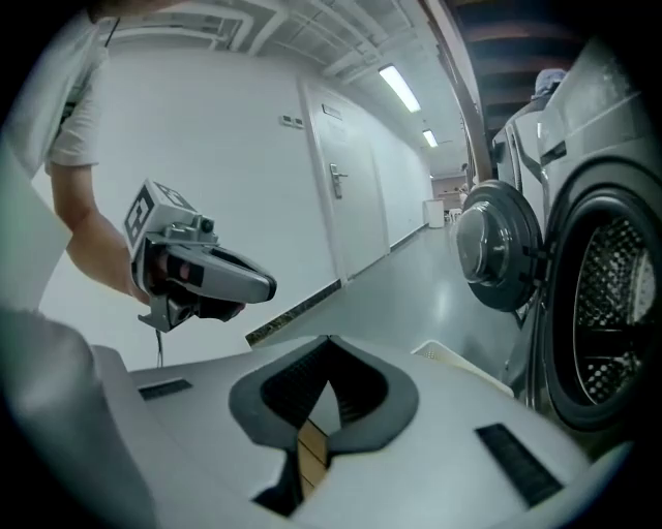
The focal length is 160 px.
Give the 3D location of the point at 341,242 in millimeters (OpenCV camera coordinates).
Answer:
(93, -167, 1509)

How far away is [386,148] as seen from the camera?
2.28m

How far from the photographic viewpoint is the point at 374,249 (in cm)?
197.9

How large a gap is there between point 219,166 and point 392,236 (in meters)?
2.35

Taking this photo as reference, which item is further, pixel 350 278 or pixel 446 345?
pixel 350 278

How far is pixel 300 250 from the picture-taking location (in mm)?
1170

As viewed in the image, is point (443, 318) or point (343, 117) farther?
point (343, 117)

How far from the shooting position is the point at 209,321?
0.71m

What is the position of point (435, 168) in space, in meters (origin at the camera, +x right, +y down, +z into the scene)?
(3.891, -3.403, 4.715)

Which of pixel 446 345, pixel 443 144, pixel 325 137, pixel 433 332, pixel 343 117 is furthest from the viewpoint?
pixel 443 144

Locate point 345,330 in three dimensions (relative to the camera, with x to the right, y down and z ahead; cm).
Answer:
(8.5, 44.5, 92.0)

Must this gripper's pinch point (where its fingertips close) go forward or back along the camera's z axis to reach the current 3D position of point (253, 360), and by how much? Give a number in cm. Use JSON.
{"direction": "back", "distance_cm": 4.2}

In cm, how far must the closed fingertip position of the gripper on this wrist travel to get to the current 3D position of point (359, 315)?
100.4

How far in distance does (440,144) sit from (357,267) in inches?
215.72

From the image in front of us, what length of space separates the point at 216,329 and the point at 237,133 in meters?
1.23

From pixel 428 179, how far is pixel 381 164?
4026 mm

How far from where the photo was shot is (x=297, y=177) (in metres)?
1.11

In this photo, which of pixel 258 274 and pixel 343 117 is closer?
pixel 258 274

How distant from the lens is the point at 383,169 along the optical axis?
2156 millimetres

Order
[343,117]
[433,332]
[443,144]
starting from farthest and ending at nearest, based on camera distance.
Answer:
[443,144] > [343,117] > [433,332]

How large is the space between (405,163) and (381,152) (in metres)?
1.32

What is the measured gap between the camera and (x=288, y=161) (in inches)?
40.96

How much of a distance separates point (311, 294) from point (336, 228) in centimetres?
63.8

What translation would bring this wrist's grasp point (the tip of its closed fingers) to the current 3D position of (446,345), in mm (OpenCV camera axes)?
(572, 376, 503)

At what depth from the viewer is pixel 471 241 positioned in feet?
1.53

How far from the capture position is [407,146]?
10.387 feet

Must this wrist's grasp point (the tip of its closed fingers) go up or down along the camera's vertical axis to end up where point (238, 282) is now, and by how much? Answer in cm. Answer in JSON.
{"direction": "up", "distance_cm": 3.3}
